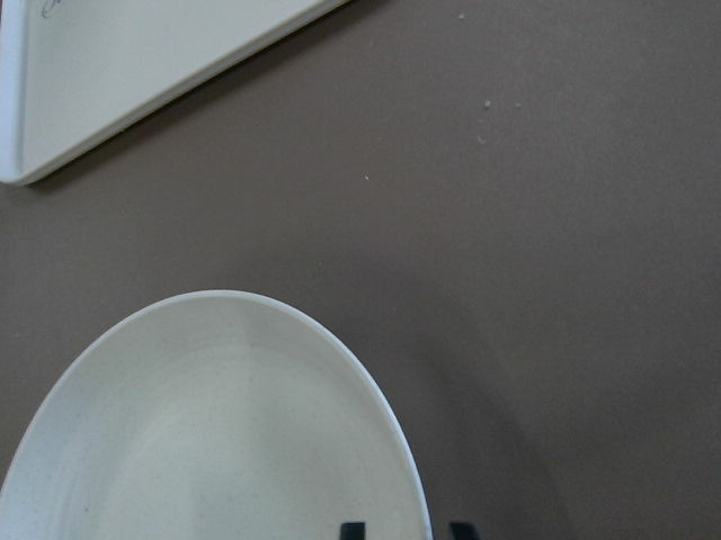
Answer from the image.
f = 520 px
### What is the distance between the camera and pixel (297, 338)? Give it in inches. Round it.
Approx. 8 in.

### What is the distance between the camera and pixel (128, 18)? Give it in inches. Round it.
Approx. 14 in.

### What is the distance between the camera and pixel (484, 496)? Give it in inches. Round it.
Approx. 7 in.

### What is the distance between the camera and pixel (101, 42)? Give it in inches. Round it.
Approx. 14 in.

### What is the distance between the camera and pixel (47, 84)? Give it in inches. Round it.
Approx. 15 in.

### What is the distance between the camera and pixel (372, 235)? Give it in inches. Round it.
Approx. 9 in.

